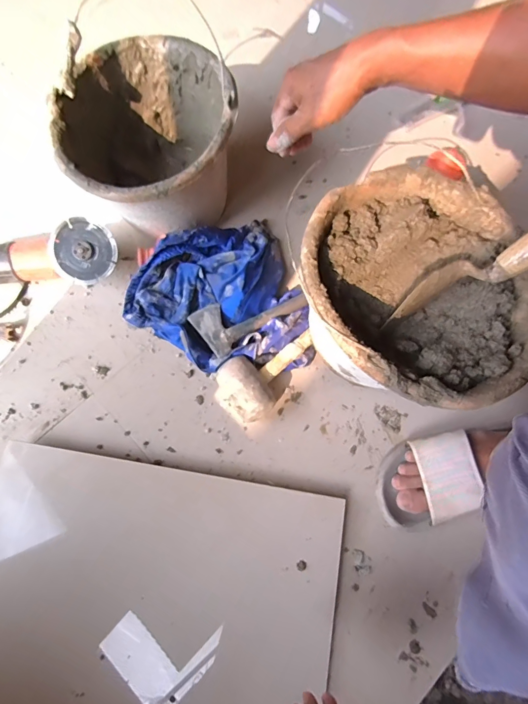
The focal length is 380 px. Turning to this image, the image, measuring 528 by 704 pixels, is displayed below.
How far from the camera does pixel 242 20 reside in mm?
842

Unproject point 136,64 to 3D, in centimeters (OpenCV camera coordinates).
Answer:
(-19.8, -44.8, 58.8)

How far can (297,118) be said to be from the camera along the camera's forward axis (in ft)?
1.250

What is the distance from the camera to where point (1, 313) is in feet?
2.093

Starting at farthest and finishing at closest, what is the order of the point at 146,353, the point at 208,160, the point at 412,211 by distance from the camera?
the point at 146,353
the point at 208,160
the point at 412,211

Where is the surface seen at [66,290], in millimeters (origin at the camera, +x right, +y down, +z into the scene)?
(-345, -107, 659)

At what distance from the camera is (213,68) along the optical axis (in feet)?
1.819

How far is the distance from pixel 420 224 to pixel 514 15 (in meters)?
0.185

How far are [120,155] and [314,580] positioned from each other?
2.352 ft

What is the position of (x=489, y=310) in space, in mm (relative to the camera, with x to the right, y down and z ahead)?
(271, -50, 454)

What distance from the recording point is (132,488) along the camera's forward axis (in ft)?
1.713

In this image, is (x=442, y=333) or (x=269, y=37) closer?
(x=442, y=333)

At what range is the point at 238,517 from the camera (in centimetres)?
50.9

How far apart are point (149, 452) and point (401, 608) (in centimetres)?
40.3

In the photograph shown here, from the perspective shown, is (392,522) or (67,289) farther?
(67,289)

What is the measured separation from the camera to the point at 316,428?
572mm

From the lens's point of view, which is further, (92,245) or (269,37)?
(269,37)

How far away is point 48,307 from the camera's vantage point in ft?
2.128

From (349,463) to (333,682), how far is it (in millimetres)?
263

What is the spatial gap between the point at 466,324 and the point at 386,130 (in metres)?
0.520

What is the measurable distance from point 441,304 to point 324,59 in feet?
0.972

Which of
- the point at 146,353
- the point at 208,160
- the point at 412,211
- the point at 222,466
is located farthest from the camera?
the point at 146,353

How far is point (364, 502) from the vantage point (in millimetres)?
536
